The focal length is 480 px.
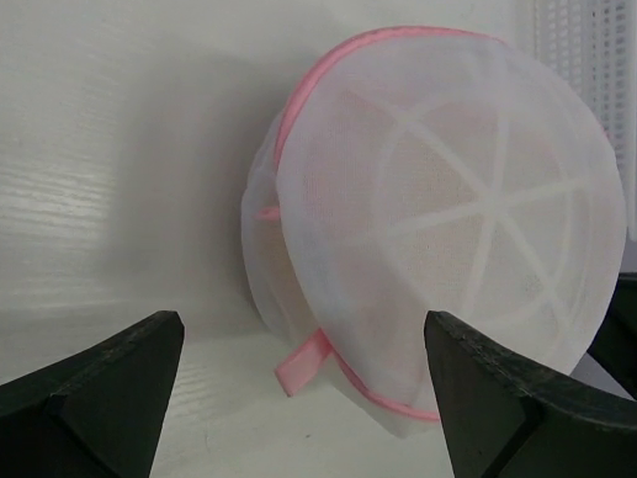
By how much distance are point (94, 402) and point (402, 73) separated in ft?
0.47

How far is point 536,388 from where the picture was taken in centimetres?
8.2

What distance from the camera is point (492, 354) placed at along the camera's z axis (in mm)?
101

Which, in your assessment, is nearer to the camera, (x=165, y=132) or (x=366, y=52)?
(x=366, y=52)

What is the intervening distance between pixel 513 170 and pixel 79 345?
177 mm

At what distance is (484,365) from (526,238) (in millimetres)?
98

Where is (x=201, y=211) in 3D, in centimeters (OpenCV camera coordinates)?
(-5.4, -1.3, 22.4)

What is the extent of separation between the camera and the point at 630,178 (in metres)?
0.50

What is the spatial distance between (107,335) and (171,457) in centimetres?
6.7

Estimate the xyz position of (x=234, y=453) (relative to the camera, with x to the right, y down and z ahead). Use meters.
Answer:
(-0.043, 0.110, 0.240)

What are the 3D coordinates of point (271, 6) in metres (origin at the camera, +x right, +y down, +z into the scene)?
(-0.024, -0.119, 0.254)

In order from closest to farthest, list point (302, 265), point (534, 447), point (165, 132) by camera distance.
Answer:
point (534, 447)
point (302, 265)
point (165, 132)

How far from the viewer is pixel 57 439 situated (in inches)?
3.16

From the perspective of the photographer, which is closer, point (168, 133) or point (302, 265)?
point (302, 265)

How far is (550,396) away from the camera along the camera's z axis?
0.08 metres

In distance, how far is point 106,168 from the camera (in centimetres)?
19.0

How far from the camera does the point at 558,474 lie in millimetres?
67

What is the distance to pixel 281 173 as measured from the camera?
0.16m

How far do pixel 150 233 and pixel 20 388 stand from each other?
4.88 inches

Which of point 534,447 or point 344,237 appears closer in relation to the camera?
point 534,447

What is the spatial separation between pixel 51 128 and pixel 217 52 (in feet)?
0.29

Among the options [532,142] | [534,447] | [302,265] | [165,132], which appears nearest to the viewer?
[534,447]

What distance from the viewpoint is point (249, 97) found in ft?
0.80
